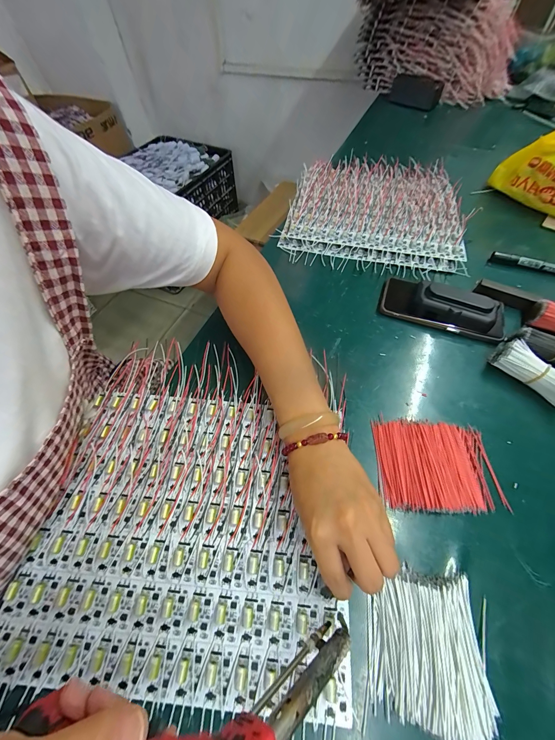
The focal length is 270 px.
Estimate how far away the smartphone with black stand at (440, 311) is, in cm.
38.6
